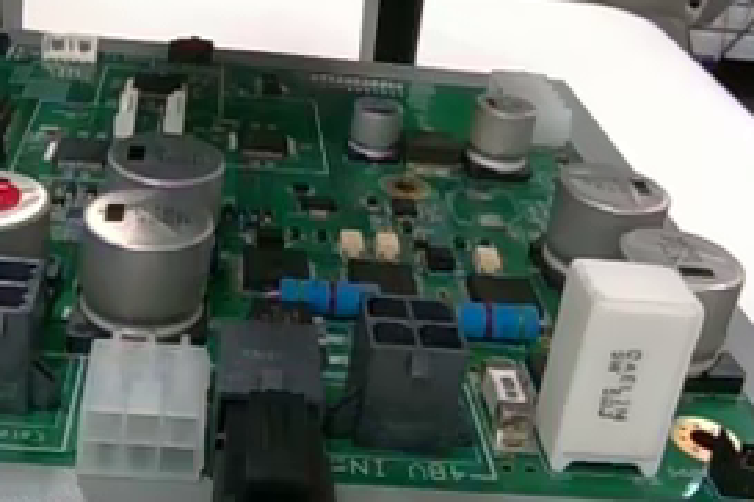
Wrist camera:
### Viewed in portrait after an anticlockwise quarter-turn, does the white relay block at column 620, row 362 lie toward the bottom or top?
Top

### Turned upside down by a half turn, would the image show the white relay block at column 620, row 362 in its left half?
Yes

